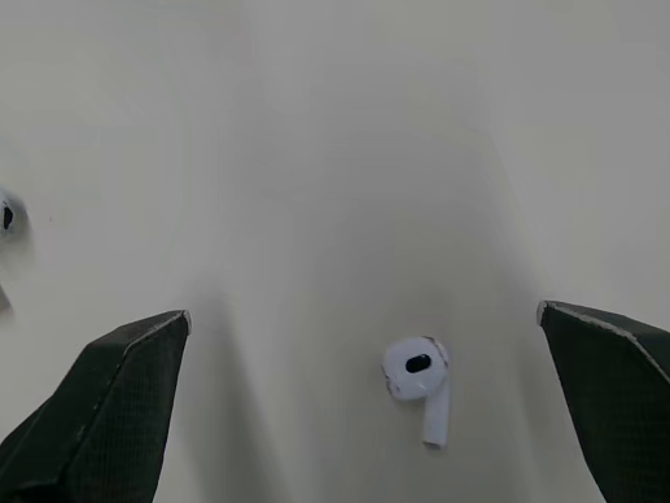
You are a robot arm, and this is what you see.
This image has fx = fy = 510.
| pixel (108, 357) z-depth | 0.071 m |
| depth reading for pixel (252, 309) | 0.128 m |
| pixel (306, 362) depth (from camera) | 0.130 m |
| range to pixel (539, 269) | 0.134 m |
